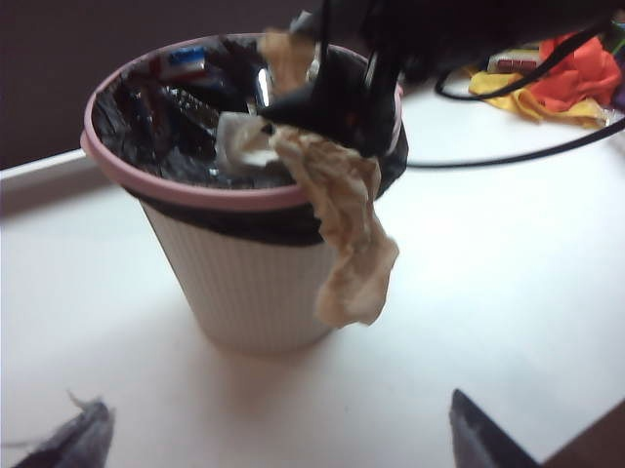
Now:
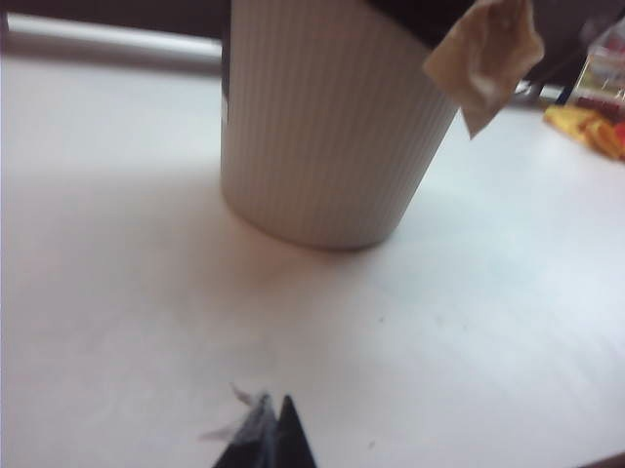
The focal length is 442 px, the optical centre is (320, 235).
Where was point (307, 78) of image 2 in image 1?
[234, 282]
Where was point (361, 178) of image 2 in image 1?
[302, 312]
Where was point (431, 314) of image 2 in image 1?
[386, 386]
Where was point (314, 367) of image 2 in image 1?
out of view
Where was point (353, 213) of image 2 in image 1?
[305, 327]
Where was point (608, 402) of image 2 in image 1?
[529, 421]
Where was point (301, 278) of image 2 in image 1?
[281, 390]
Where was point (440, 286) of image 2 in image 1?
[391, 352]
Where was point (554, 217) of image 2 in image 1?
[482, 229]
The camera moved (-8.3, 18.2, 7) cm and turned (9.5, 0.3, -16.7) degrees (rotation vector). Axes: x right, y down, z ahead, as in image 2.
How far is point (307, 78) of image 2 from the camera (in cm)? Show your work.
Same point in image 1: (234, 282)
Lens distortion: small
Without the rotation = (234, 282) rotated by (-9.5, -0.3, 16.7) degrees = (208, 329)
Disparity in y = 329 − 78 = 251 px
Pixels from centre = 329 − 235 = 94 px
Depth = (focal length × move down − pixels from centre × move ahead) ÷ disparity = (442 × 18.2 − 94 × 7) ÷ 251 = (8044.4 − 658) ÷ 251 = 7386.4 ÷ 251 = 29.4 cm
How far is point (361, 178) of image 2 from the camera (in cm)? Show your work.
Same point in image 1: (302, 312)
Lens distortion: small
Without the rotation = (302, 312) rotated by (-9.5, -0.3, 16.7) degrees = (266, 380)
Disparity in y = 380 − 178 = 202 px
Pixels from centre = 380 − 235 = 145 px
Depth = (focal length × move down − pixels from centre × move ahead) ÷ disparity = (442 × 18.2 − 145 × 7) ÷ 202 = (8044.4 − 1015) ÷ 202 = 7029.4 ÷ 202 = 34.8 cm
